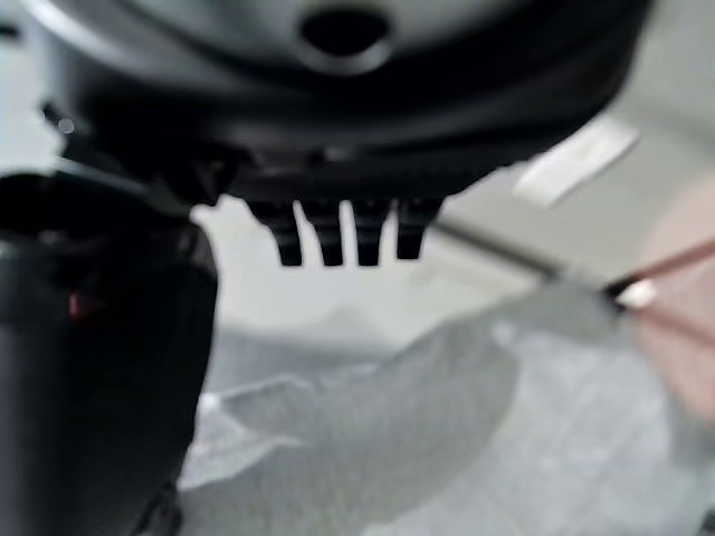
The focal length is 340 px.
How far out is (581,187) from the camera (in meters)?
0.609

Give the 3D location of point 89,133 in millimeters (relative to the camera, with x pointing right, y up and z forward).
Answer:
(-42, 23, 53)

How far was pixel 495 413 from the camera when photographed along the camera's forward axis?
25.3cm

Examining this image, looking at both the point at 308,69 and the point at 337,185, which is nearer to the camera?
the point at 308,69

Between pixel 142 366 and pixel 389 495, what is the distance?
0.231 metres

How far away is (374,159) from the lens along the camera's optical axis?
0.061m

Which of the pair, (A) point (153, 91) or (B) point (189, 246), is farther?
(B) point (189, 246)

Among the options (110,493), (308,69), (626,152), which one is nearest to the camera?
(308,69)

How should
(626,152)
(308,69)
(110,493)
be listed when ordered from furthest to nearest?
(626,152)
(110,493)
(308,69)

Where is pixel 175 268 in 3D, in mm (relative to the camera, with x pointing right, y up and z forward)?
(-36, 2, 68)

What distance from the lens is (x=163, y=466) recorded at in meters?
0.079

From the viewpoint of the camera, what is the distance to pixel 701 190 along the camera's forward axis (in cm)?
56.1

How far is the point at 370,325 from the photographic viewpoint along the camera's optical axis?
2.071 feet

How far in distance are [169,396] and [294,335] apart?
519mm

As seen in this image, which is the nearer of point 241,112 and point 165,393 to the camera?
point 241,112

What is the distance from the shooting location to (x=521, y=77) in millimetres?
46

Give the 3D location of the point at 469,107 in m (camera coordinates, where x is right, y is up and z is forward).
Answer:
(0.017, 0.025, 0.049)

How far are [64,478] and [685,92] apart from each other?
27.45 inches

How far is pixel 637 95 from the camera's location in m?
0.469

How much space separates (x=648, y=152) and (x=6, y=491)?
2.441 ft

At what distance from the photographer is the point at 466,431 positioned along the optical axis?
0.245 metres

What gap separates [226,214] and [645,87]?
699mm

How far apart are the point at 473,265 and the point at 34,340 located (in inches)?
30.97
